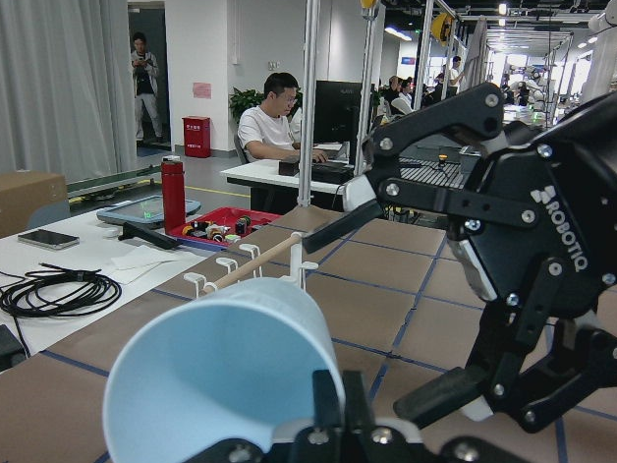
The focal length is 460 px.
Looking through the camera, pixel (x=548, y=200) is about 195 mm away.
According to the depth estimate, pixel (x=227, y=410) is 202 mm from the camera.
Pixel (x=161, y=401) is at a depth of 179 mm.
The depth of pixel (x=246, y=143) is 2753 mm.
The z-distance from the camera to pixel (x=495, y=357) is 201 mm.
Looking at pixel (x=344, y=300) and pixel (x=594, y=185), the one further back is pixel (x=344, y=300).
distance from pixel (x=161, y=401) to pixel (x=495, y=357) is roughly 143 mm
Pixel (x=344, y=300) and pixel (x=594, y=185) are 726 mm apart.
